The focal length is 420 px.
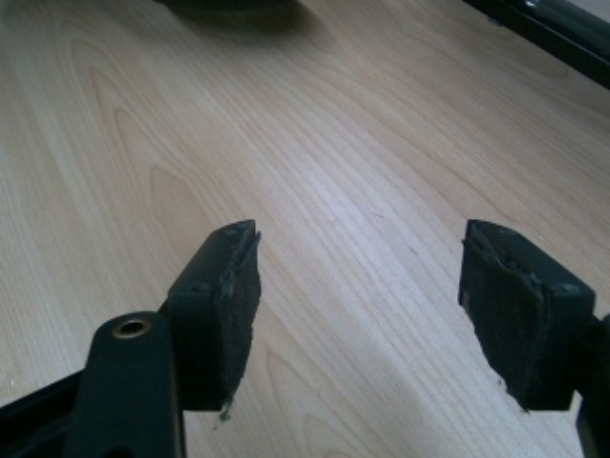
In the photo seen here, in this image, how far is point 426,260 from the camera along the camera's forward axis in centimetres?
19.1

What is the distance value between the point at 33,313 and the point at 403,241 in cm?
18.5

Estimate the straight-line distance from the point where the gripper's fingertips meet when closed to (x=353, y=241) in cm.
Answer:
9.0

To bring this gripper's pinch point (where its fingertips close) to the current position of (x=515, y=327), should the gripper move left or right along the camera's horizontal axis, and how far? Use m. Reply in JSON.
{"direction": "right", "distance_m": 0.025}

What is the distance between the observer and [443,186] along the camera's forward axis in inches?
8.16

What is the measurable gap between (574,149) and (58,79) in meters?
0.326

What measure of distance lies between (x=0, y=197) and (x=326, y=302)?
20.4cm

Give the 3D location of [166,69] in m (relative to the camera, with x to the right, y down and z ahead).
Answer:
(-0.092, -0.106, 0.280)

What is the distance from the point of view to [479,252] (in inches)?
3.50

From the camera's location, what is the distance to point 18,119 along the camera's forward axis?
0.280 meters

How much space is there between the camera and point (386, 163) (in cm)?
21.9

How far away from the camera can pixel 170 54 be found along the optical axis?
287 millimetres

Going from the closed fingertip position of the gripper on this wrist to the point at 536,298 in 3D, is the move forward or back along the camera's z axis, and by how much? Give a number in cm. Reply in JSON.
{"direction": "back", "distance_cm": 4.3}

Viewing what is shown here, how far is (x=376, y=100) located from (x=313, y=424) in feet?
0.574

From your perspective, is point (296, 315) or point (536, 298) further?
point (296, 315)

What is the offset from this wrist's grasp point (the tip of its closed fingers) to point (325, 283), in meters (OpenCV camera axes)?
(-0.005, 0.019, 0.081)

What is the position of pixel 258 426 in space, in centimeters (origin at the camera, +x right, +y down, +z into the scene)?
(-1.9, 8.0, 16.9)

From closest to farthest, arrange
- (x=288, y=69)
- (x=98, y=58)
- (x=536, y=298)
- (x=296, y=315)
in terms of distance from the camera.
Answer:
(x=536, y=298)
(x=296, y=315)
(x=288, y=69)
(x=98, y=58)

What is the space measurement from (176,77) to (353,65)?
0.116 m

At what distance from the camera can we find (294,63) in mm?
264

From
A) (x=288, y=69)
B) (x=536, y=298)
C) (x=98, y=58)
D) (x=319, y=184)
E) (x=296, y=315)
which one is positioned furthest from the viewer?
(x=98, y=58)

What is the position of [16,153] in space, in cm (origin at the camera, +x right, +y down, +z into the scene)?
(-17.9, -4.7, 26.5)

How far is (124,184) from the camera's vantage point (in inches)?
9.43

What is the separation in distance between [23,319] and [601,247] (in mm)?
276

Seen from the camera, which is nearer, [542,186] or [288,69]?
[542,186]

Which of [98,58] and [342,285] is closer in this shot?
[342,285]

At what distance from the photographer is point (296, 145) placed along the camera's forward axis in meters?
0.233
